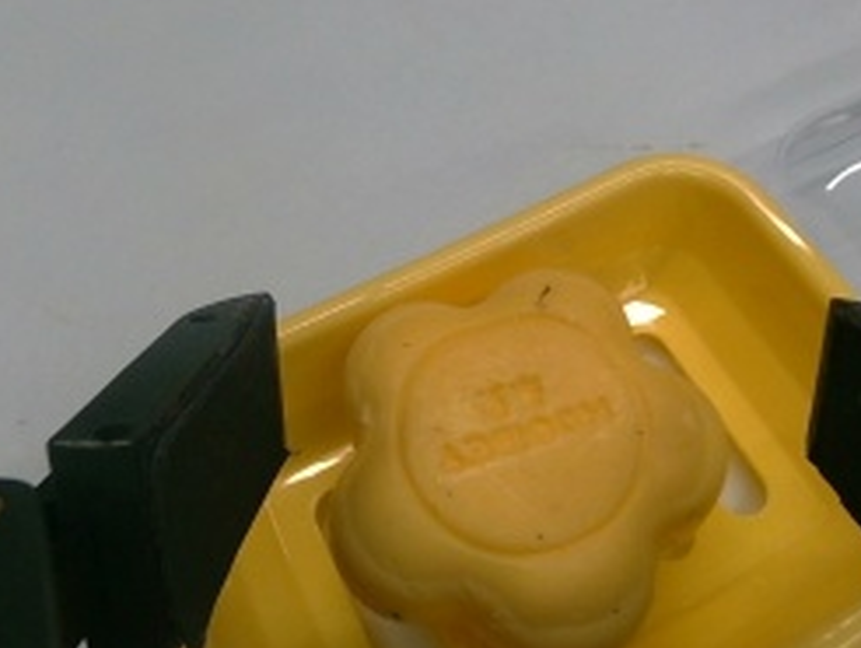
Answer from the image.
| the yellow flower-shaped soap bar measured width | 6 cm |
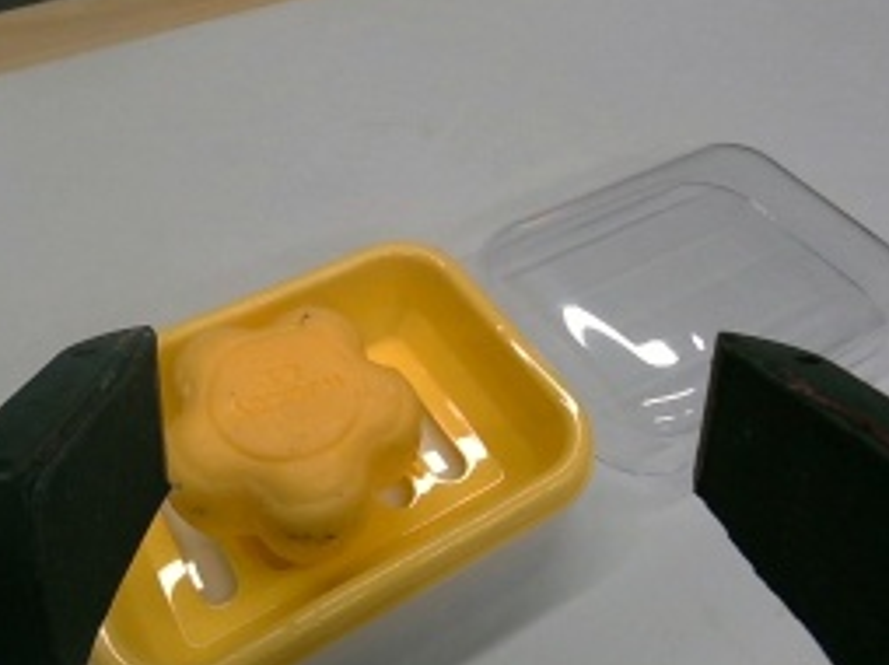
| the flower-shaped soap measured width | 6 cm |
